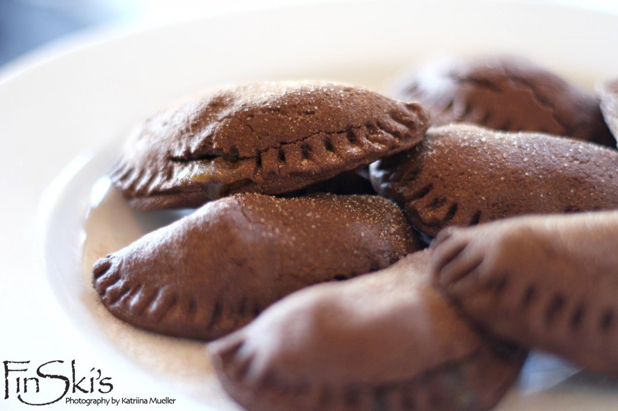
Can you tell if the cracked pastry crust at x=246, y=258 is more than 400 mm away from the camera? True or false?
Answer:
false
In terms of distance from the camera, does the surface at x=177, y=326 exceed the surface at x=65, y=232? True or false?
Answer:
false
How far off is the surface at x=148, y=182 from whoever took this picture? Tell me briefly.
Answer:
278 mm from the camera.
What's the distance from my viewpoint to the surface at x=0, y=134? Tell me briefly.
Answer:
I'd estimate 317 mm.
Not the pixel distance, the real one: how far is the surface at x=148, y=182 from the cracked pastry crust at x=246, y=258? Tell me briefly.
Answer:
About 55 mm apart.
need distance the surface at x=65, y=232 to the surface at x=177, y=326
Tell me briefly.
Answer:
Straight line: 67 mm.
